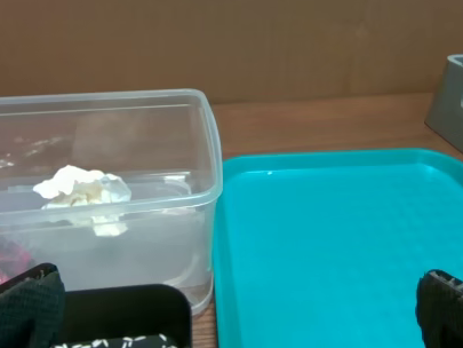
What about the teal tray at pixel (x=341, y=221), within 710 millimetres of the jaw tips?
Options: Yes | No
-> Yes
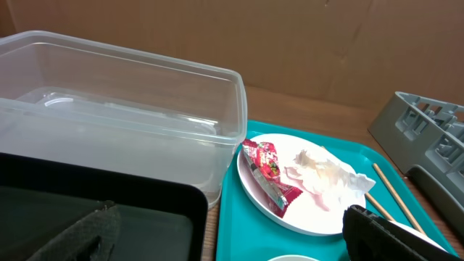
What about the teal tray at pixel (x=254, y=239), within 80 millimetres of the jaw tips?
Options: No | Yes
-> No
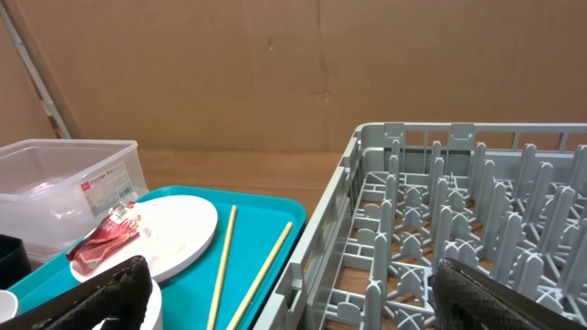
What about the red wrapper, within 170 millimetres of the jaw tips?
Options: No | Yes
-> No
